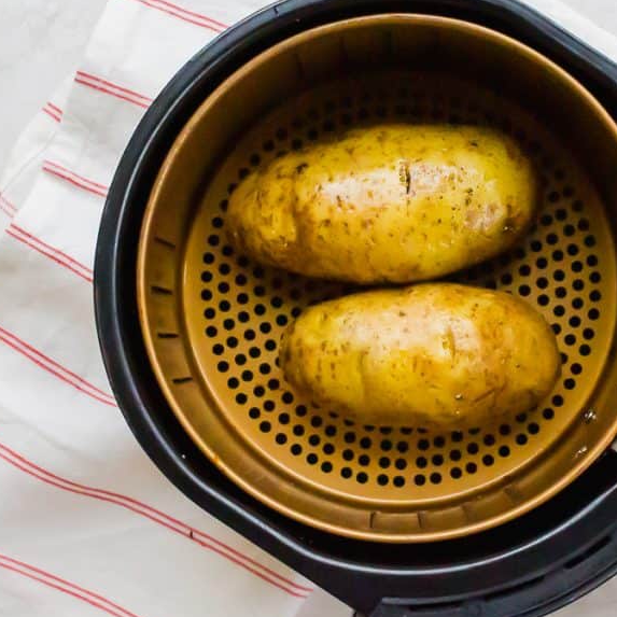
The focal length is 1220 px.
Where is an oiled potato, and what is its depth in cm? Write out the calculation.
Pixel: (388, 204)
Endpoints: (226, 221), (535, 185)
Size in the image = sqrt((535 - 226)**2 + (221 - 185)**2) = 311 px
Physical size ~ 12.6 cm
Distance from the camera = focal length * physical size / size in the image = 1220 * 12.6 / 311 = 49.4 cm
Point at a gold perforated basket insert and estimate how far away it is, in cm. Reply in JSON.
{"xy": [261, 302], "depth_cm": 53.3}
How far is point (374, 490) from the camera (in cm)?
52.1
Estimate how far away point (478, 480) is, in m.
0.520
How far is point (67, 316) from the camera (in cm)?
56.4
